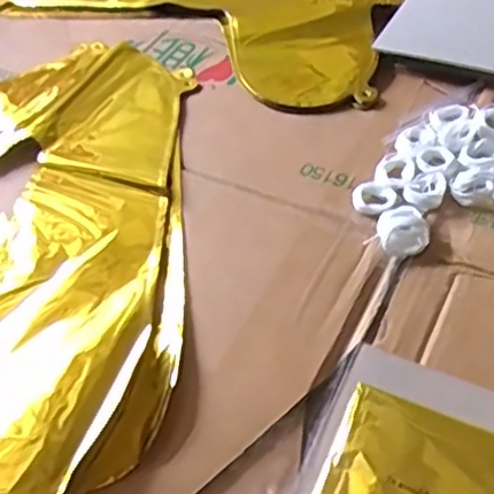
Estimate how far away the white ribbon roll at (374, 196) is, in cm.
45.6
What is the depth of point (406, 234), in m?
0.423
